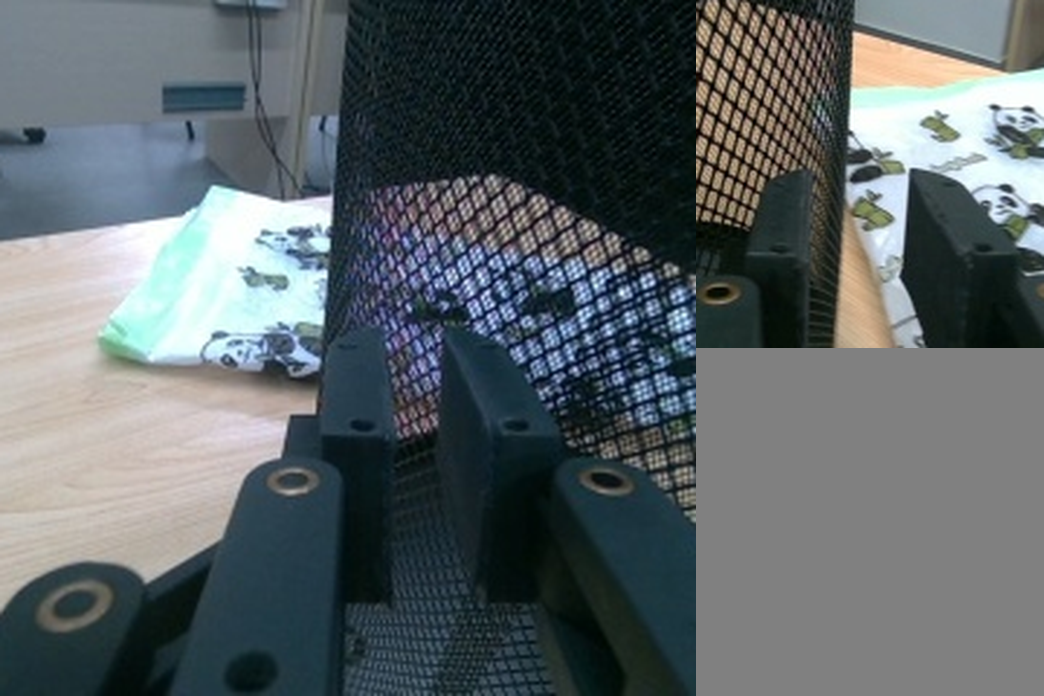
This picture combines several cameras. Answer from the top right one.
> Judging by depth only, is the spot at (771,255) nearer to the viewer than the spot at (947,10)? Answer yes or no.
Yes
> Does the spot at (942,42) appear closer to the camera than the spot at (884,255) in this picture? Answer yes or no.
No
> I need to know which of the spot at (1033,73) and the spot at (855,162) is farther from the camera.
The spot at (1033,73)
